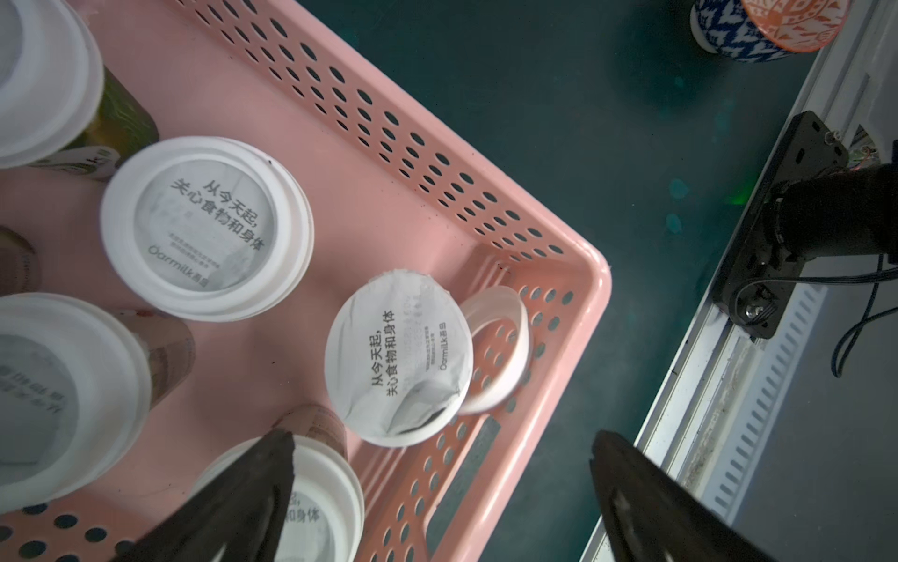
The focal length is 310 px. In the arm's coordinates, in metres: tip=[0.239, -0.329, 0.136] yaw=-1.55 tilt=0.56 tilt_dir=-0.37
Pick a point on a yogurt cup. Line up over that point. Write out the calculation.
Yogurt cup: at (79, 389)
Where the gripper would land: (423, 403)
Offset right in the image ≈ -0.120 m
Offset up in the image ≈ 0.013 m
Image right, in the arm's axes = (cos(yaw), sin(yaw)) = (cos(-1.55), sin(-1.55)) = (0.021, -1.000)
Image up, in the arm's axes = (-sin(yaw), cos(yaw)) = (1.000, 0.021)
Move = offset right · image right + offset up · image up = -0.120 · (0.021, -1.000) + 0.013 · (1.000, 0.021) = (0.010, 0.120) m
Goal = tip + move = (0.239, -0.329) + (0.010, 0.120) = (0.249, -0.209) m
Length of the move = √(0.010² + 0.120²) = 0.120 m
Already lined up (within 0.02 m)? 0.120 ≥ 0.02, so no
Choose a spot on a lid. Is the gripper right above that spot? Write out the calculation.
Lid: at (207, 213)
Where the gripper would land: (423, 403)
Offset right in the image ≈ -0.084 m
Offset up in the image ≈ 0.074 m
Image right, in the arm's axes = (cos(yaw), sin(yaw)) = (cos(-1.55), sin(-1.55)) = (0.021, -1.000)
Image up, in the arm's axes = (-sin(yaw), cos(yaw)) = (1.000, 0.021)
Move = offset right · image right + offset up · image up = -0.084 · (0.021, -1.000) + 0.074 · (1.000, 0.021) = (0.072, 0.086) m
Goal = tip + move = (0.239, -0.329) + (0.072, 0.086) = (0.311, -0.243) m
Length of the move = √(0.072² + 0.086²) = 0.112 m
Lined up (within 0.02 m)? 0.112 ≥ 0.02, so no
